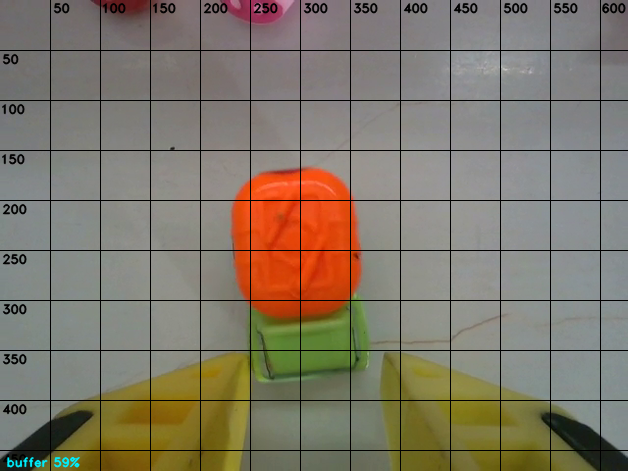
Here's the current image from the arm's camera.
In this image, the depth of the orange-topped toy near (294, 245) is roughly 73mm.
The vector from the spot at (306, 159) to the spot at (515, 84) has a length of 64mm.
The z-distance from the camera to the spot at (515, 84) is 111mm.
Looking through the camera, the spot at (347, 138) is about 111mm away.
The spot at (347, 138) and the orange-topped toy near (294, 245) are 50mm apart.
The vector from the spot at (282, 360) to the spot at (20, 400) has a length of 81mm.
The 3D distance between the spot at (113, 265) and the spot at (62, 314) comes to 20mm.
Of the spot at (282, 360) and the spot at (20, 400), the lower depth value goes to the spot at (282, 360).
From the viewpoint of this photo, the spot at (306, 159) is 111mm away.
